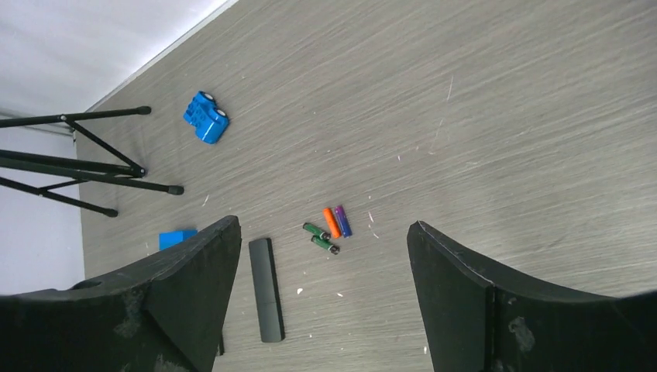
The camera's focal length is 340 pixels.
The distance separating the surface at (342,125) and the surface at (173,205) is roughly 376 mm.
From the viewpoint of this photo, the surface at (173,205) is 633 mm away.
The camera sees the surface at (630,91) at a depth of 321 mm.
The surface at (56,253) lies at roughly 790 mm from the camera.
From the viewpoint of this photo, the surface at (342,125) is 471 mm away.
